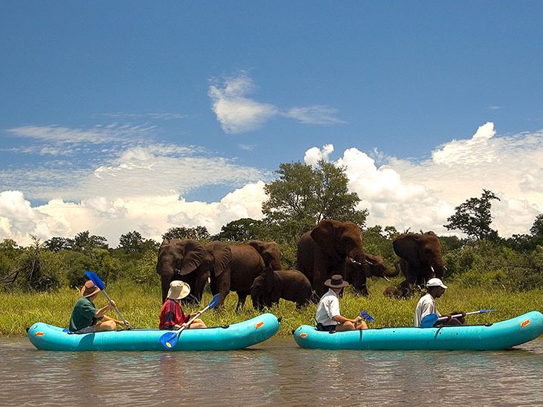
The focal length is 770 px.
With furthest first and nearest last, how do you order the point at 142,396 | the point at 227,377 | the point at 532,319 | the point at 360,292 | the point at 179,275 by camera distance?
the point at 360,292 → the point at 179,275 → the point at 532,319 → the point at 227,377 → the point at 142,396

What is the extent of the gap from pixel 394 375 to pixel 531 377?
154cm

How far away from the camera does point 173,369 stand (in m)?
9.69

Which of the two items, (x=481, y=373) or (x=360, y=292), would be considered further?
(x=360, y=292)

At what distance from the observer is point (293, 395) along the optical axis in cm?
768

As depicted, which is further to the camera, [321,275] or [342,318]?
[321,275]

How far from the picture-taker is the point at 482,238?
4965 cm

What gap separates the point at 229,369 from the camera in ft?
31.6

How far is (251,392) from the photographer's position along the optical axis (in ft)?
25.6

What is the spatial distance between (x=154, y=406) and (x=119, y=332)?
5.02m

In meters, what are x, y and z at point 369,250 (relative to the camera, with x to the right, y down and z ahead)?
(4.00, 1.92, 31.09)

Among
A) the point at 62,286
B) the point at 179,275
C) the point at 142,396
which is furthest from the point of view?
the point at 62,286

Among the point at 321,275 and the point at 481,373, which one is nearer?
the point at 481,373

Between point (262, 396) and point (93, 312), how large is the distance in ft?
17.9

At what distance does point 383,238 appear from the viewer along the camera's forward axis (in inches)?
1410

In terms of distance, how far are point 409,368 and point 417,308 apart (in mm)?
2371

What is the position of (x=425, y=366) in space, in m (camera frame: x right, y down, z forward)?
(1.95, 2.07, 9.68)

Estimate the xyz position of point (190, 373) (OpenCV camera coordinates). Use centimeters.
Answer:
(-99, 207, 933)

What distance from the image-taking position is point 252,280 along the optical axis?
62.3 ft

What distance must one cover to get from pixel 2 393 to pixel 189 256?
32.4 feet

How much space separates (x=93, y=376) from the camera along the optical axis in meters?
9.12

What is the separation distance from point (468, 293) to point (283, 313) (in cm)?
593

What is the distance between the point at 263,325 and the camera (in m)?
11.8
